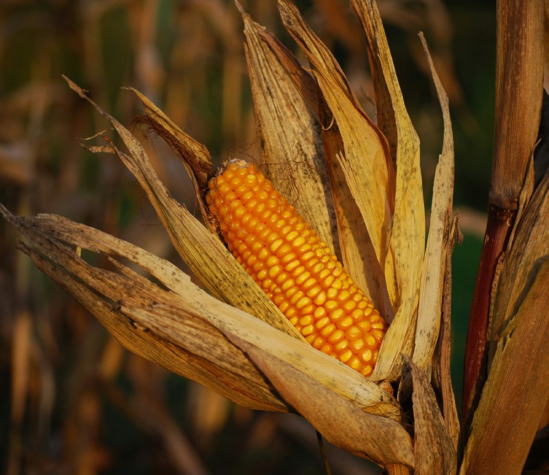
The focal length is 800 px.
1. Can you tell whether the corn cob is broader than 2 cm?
Yep
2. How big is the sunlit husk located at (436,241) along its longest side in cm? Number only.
20.5
